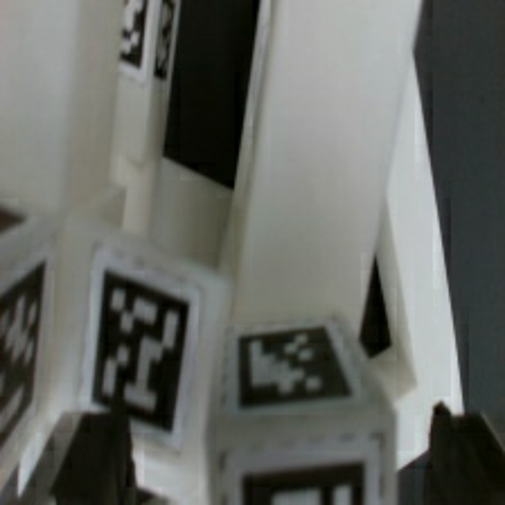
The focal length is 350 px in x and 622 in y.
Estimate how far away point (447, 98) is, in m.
0.180
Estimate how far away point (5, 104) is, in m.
0.077
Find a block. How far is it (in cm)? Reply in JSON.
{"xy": [300, 413], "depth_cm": 6.1}
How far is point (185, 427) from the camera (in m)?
0.090
